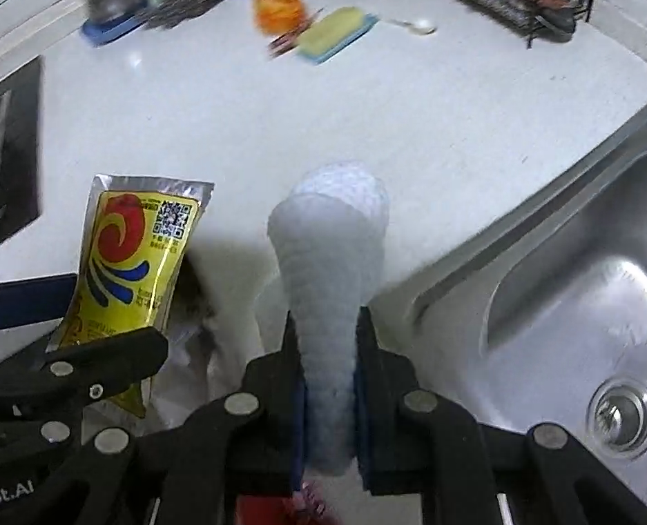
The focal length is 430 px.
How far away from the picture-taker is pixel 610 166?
279 mm

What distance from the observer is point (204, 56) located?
0.413m

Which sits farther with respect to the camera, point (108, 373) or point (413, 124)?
point (413, 124)

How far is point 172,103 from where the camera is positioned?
38.1 centimetres

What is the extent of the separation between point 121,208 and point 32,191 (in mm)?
285

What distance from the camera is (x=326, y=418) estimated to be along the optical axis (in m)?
0.089

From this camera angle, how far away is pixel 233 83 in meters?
0.382

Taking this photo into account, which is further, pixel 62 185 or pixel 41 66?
pixel 41 66

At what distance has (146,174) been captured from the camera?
0.339 metres

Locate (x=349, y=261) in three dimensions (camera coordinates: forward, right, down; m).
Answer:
(0.109, 0.007, 0.000)

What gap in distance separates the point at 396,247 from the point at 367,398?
202 millimetres

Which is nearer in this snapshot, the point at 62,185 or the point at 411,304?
the point at 411,304

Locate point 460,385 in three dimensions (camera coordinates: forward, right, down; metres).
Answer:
(0.227, 0.079, 0.074)

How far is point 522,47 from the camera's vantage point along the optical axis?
0.361 meters

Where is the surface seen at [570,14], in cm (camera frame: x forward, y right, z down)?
(33.7, 27.5, -26.5)

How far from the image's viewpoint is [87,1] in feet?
1.318

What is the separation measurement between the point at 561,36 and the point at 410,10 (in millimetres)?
182

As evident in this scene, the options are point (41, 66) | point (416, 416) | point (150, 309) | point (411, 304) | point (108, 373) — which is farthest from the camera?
point (41, 66)

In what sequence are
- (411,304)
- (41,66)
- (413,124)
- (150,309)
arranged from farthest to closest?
1. (41,66)
2. (413,124)
3. (411,304)
4. (150,309)

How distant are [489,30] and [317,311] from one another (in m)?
0.426

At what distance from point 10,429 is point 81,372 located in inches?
1.33

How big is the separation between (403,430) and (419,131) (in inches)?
11.43

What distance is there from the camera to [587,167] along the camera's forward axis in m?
0.284
